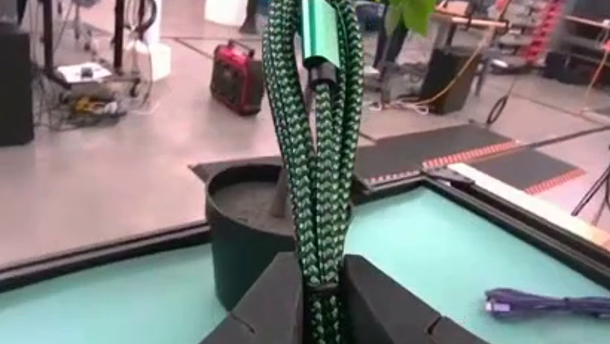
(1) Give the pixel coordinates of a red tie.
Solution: Not in view.
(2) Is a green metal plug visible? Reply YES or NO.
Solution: YES.
